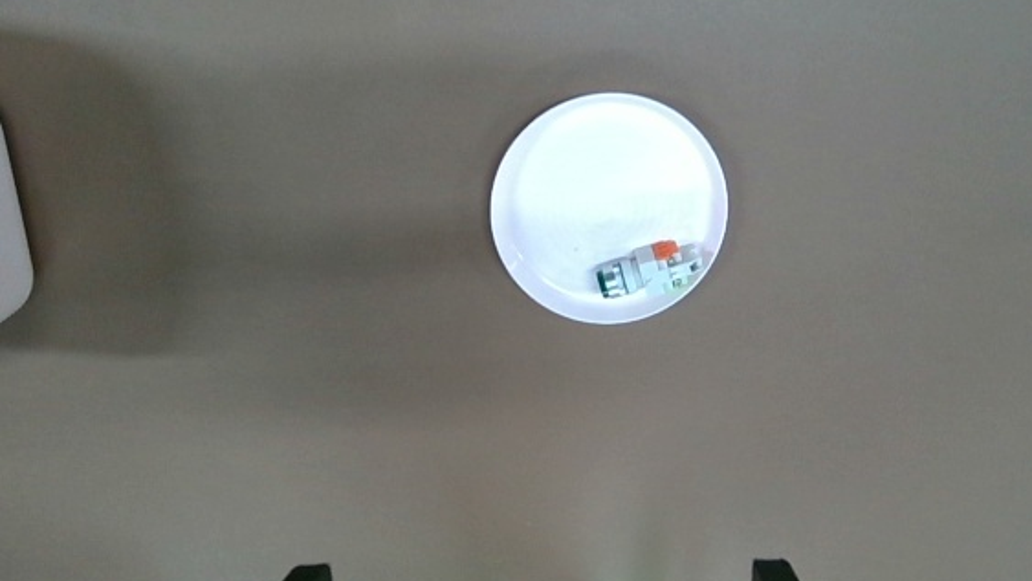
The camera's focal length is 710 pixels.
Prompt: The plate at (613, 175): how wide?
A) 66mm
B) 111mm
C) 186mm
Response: C)

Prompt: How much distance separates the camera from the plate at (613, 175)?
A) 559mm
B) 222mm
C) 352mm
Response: A)

